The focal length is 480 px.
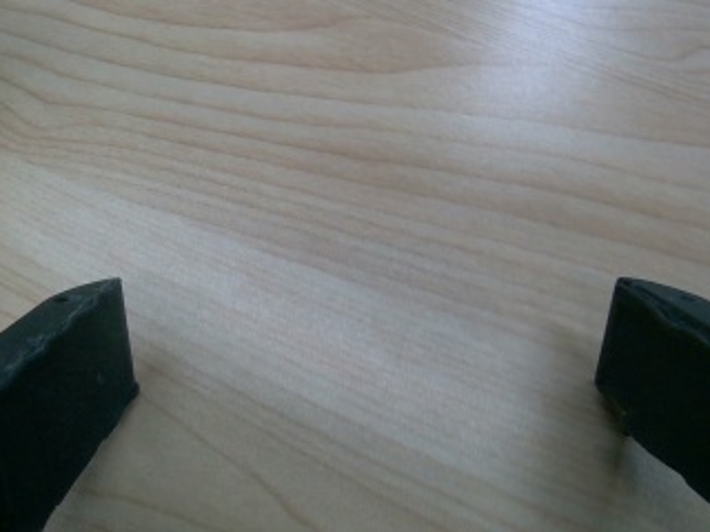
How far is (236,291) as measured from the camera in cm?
10.4

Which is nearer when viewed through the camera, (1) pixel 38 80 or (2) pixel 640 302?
(2) pixel 640 302

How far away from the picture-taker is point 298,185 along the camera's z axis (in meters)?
0.117

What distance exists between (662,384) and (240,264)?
3.16 inches

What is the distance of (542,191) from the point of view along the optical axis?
0.394ft

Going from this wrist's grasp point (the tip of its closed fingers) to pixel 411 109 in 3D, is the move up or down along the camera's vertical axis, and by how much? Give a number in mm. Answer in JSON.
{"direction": "up", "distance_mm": 48}

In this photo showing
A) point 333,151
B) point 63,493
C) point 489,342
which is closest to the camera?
point 63,493

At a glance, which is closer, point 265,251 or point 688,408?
point 688,408

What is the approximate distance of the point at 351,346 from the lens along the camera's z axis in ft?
0.328

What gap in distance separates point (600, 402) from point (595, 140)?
68 millimetres

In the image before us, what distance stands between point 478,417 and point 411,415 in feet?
0.042

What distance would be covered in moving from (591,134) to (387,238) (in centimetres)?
6.3

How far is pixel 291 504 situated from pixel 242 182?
0.237ft

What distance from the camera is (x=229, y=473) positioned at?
8.8cm

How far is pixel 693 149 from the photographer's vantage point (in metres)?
0.129

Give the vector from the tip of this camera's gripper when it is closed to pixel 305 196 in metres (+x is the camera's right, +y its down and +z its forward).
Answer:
(-0.013, -0.023, 0.003)

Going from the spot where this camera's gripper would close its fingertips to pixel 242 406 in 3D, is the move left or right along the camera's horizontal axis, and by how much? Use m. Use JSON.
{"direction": "left", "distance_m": 0.023}

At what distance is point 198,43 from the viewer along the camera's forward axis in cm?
13.8

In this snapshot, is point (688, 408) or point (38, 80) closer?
point (688, 408)

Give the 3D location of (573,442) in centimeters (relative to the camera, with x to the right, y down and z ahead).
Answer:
(4.1, 3.4, 9.4)

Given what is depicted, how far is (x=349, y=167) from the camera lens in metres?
0.121

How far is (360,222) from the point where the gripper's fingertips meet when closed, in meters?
0.017

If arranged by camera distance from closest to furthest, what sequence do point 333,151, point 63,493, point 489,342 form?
point 63,493 < point 489,342 < point 333,151

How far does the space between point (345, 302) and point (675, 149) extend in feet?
0.313

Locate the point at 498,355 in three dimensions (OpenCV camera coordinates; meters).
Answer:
(0.029, 0.018, 0.101)

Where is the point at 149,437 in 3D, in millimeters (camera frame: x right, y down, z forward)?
(-39, 33, 89)

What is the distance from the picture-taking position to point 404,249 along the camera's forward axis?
4.37 inches
